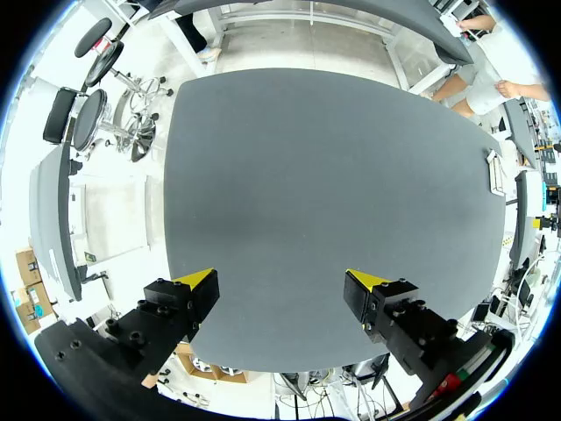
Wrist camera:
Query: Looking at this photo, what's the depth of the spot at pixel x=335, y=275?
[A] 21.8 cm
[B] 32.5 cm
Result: B
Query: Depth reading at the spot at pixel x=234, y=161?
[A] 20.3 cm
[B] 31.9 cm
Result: B
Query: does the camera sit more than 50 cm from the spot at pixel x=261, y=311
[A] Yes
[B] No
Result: B
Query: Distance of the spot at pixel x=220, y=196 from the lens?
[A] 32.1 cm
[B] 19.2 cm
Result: A
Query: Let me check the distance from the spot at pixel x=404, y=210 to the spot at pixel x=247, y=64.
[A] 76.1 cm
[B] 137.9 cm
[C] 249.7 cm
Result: B
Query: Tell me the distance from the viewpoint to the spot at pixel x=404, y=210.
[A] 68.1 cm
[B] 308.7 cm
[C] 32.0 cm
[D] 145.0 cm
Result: C
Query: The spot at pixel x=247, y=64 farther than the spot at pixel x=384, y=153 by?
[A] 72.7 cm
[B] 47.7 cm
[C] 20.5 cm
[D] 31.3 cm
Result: A
